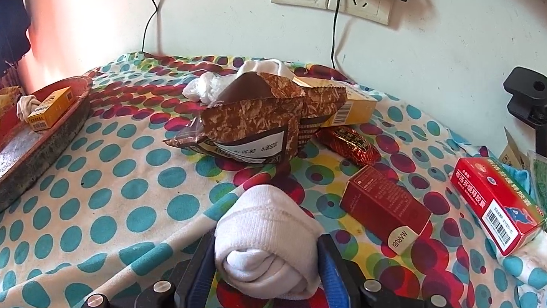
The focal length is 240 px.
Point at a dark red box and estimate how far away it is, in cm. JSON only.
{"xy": [386, 211], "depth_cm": 13.6}
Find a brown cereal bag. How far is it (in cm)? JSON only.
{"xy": [252, 119], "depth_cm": 12.5}
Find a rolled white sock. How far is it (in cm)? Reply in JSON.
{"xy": [267, 239], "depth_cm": 9.5}
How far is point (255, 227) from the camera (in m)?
0.098
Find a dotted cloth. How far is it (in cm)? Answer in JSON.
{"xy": [113, 188], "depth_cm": 17.3}
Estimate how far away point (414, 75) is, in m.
0.259
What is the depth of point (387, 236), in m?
0.144
